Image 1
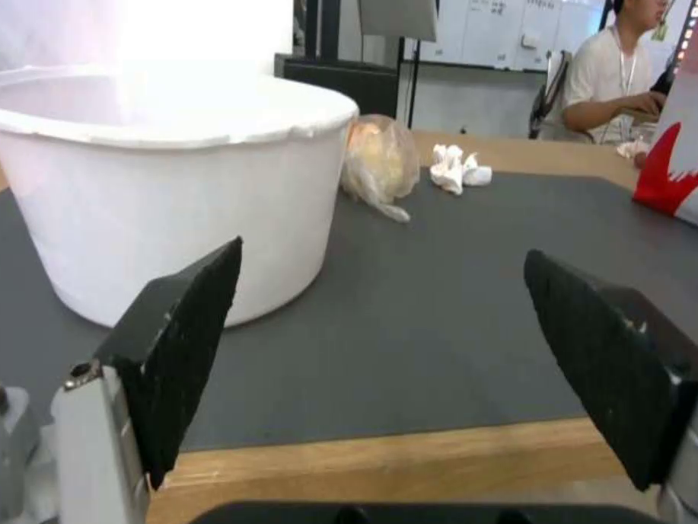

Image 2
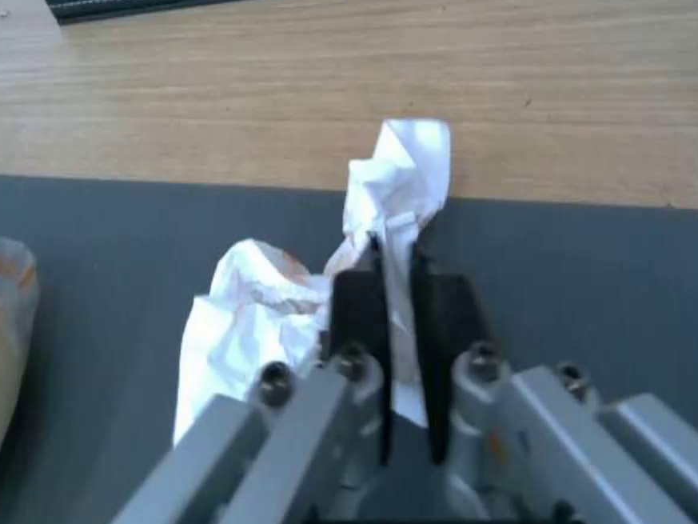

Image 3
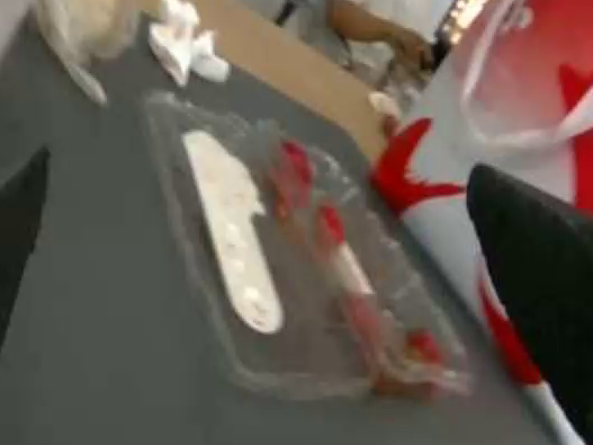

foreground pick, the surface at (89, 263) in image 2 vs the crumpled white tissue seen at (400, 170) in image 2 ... the crumpled white tissue seen at (400, 170) in image 2
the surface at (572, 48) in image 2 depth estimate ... 20.5 cm
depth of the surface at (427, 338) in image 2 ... 10.4 cm
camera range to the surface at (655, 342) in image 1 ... 7.7 cm
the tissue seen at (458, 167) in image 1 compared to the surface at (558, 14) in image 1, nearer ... the tissue seen at (458, 167) in image 1
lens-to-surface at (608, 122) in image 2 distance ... 17.7 cm
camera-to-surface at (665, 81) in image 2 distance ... 18.6 cm
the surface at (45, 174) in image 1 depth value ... 16.1 cm
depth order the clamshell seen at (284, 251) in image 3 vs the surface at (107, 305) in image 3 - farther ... the clamshell seen at (284, 251) in image 3
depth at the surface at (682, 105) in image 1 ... 43.9 cm
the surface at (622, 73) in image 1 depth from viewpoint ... 190.8 cm
